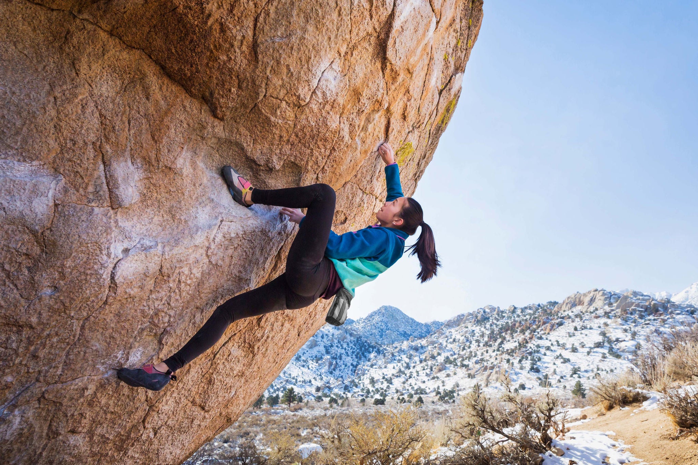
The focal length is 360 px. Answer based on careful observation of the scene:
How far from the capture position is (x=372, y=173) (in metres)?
3.90

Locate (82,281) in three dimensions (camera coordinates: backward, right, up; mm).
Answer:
(-2084, -1550, -284)

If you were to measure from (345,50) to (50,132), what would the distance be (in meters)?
2.05

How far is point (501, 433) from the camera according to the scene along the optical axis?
6.41 meters

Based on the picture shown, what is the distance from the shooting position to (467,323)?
54438 mm

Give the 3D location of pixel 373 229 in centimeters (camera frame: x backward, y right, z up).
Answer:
(-278, 19, 2)

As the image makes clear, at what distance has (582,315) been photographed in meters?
39.7

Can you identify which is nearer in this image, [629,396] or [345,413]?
[629,396]

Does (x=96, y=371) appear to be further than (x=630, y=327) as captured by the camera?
No

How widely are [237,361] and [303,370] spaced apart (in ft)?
121

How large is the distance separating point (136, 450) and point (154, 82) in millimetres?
2696

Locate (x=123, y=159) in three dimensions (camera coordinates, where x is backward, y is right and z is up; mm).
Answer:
(-2309, -1455, 470)

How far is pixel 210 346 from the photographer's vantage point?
238cm

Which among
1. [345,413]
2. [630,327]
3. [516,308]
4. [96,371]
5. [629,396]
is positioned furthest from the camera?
[516,308]

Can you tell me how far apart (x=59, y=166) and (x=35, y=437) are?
1.63 metres

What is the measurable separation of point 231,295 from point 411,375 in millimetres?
37720

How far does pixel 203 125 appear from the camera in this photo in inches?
104

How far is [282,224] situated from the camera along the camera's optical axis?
3.02 meters

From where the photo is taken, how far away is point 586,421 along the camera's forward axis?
26.6ft

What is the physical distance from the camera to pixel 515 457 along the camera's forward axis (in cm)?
577

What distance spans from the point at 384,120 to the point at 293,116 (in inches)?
43.9

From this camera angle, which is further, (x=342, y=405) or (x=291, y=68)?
(x=342, y=405)

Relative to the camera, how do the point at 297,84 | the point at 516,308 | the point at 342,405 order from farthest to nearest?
the point at 516,308 > the point at 342,405 > the point at 297,84
